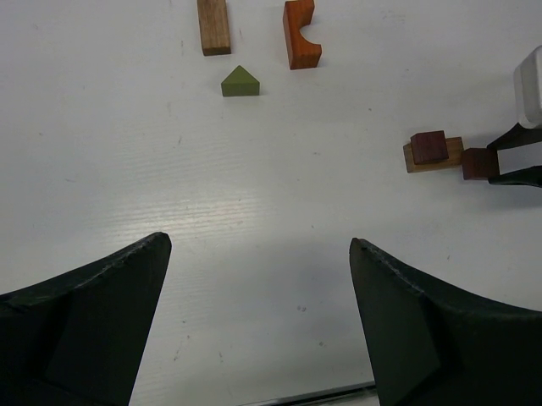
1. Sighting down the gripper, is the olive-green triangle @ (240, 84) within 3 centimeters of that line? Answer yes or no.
no
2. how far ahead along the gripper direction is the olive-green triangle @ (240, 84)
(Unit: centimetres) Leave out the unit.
21.7
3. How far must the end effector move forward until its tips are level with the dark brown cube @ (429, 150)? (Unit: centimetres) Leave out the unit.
17.1
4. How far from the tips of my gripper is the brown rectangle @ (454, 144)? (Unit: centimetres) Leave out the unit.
29.1
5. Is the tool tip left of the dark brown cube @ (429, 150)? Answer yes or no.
yes
